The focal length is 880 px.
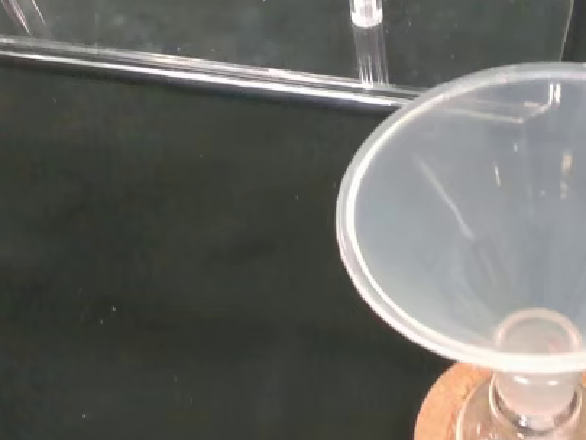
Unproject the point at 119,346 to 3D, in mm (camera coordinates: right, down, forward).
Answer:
(-70, 52, 365)

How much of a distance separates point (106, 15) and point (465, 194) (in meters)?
0.311

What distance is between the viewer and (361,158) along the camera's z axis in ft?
0.717

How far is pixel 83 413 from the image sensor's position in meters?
0.350

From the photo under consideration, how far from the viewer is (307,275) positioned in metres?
0.371

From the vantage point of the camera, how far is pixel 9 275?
39.6cm

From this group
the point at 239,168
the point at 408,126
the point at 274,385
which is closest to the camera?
the point at 408,126

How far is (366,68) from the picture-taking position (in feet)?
1.423

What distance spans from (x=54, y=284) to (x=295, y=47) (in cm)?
16.8

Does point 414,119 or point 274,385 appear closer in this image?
point 414,119

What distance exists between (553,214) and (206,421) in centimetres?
16.7

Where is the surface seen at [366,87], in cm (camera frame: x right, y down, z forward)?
(3.6, -6.4, 42.7)

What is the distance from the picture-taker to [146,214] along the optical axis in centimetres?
40.4

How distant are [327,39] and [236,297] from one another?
15.4 cm

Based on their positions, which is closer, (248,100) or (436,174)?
(436,174)

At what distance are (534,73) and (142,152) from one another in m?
0.243

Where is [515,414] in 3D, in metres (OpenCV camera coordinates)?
(0.068, 0.060, 0.267)

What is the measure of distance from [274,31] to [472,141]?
25.0 centimetres

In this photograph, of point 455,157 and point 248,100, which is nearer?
point 455,157

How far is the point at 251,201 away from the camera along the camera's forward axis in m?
0.399

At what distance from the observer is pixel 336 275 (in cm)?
36.9

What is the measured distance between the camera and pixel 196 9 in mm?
480

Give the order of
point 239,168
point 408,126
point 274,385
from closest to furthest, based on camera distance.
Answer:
point 408,126
point 274,385
point 239,168
